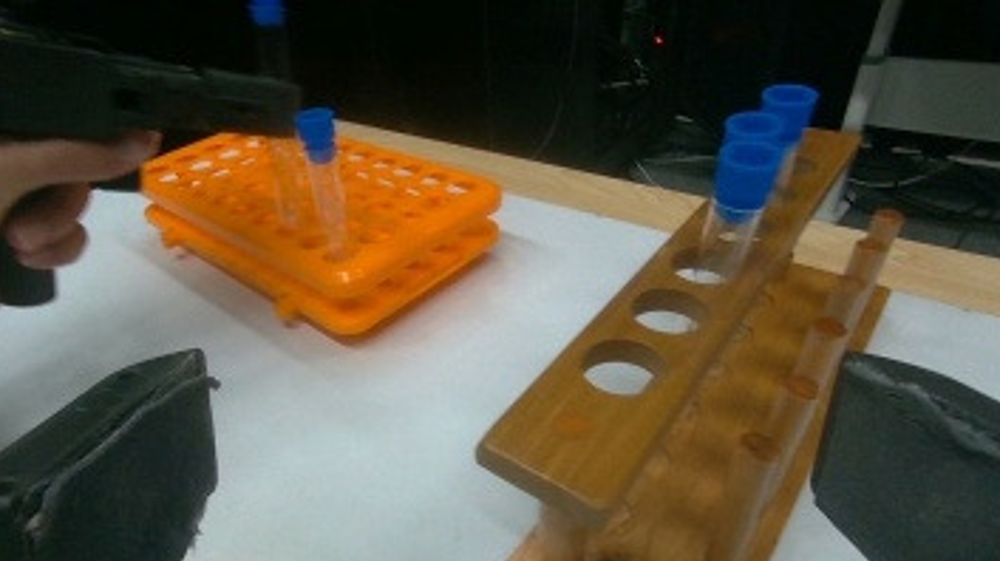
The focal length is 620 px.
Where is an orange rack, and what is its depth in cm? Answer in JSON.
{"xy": [423, 205], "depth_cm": 34.7}
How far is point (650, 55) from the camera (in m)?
1.841
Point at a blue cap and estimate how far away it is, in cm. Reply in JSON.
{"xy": [788, 100], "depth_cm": 20.9}
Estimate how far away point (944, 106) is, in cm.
131.2
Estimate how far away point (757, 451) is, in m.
0.154
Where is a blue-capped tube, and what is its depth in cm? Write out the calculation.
Location: (749, 160)
Edge pixels: (721, 280), (753, 141)
Apparent size = sqrt((753 - 721)^2 + (280 - 141)^2) = 143 px
Real size: about 4.2 cm
Depth = focal length * real size / apparent size = 620 * 4.2 / 143 = 18.2 cm
